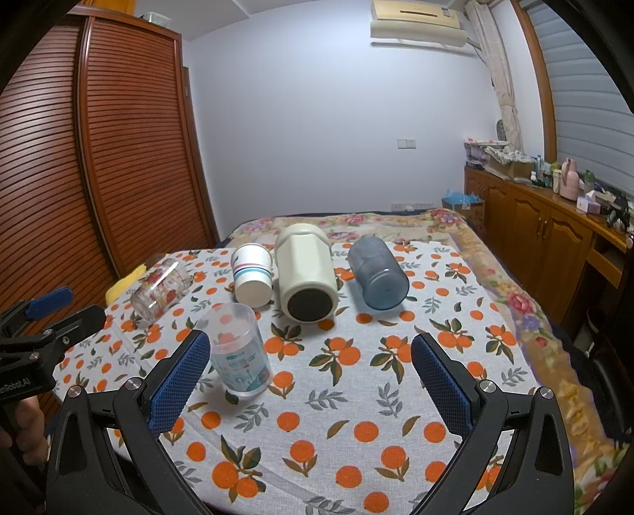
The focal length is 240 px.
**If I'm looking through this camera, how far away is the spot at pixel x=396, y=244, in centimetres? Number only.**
47

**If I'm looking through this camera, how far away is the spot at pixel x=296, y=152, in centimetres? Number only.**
205

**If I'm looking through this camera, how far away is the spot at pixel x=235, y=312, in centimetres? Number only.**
21

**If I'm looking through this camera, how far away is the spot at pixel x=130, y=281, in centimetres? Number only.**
60

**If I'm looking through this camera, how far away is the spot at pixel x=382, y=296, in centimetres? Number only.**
29

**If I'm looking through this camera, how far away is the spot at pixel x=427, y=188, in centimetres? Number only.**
204

